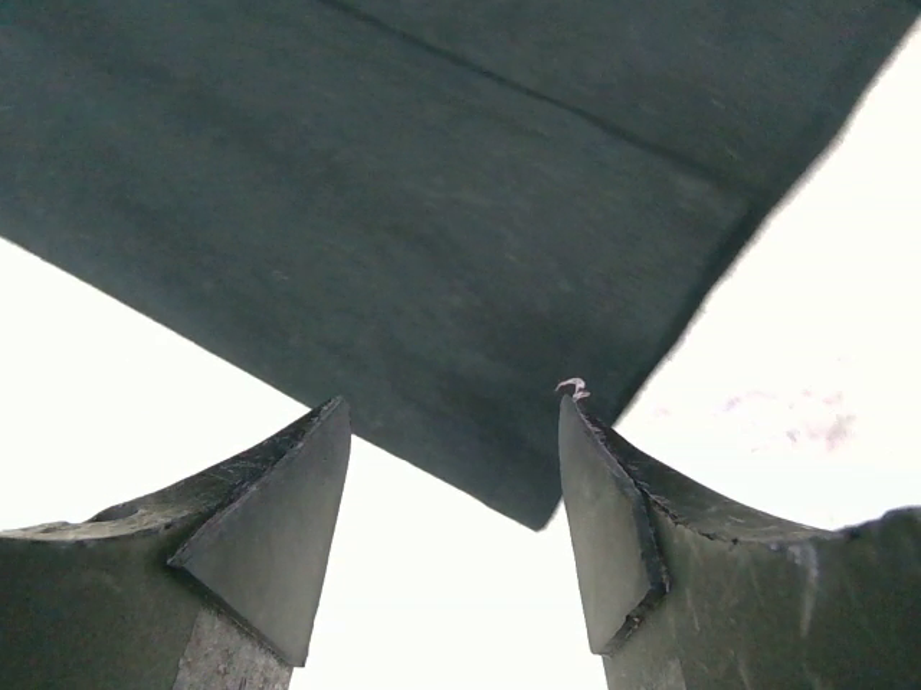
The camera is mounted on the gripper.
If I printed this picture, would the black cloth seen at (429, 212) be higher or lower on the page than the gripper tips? Higher.
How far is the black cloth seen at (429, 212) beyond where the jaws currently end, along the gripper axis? 7 centimetres forward.
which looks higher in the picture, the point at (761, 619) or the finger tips The finger tips.
